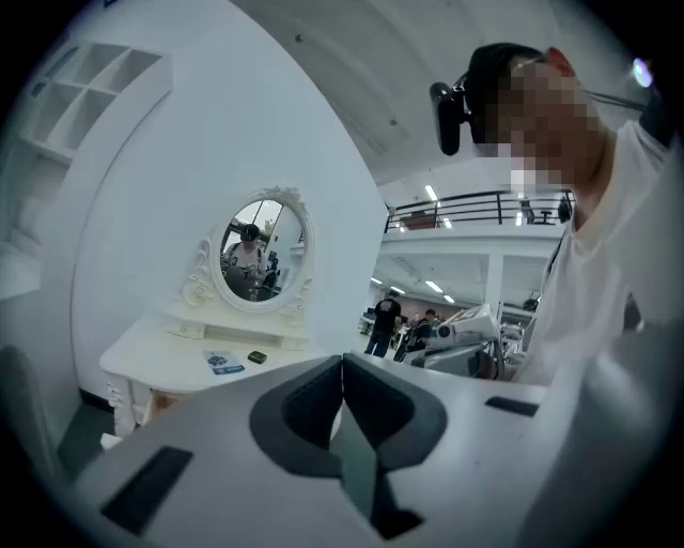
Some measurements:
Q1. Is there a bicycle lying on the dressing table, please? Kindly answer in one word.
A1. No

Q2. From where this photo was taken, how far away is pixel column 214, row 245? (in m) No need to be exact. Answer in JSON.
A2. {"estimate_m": 0.6}

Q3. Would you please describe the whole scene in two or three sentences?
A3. A wide-angle view looks past dark gripper jaws toward a white dressing table with an ornate oval mirror, beside a plain white wall. A person in a white top and a dark cap with a device attached leans in on the right, with their face blurred out. Behind them is a bright indoor space with other people, ceiling lights and an upper level with a dark railing.

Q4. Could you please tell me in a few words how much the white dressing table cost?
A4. The photo can't tell me that.

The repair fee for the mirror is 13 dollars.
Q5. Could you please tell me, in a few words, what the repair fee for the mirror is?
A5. 13 dollars

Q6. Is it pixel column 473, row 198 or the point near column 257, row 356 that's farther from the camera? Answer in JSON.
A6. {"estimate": "pixel column 473, row 198"}

